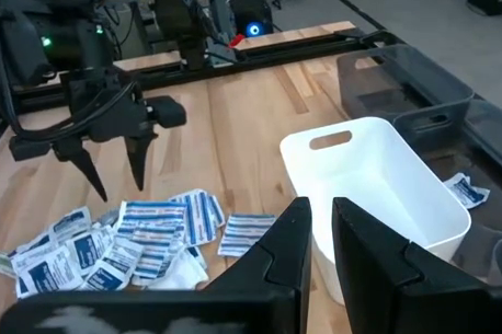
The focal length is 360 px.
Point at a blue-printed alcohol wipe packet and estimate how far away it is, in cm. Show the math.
Location: (470, 195)
Edges: (455, 175), (480, 203)
Span in pixels = √((480 − 455)² + (203 − 175)²) = 38 px
Physical span ≈ 4.7 cm
Depth = focal length × physical span / span in pixels = 360 × 4.7 / 38 = 44.5 cm
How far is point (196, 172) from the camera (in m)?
0.523
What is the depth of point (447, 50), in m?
2.689
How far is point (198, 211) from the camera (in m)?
0.450
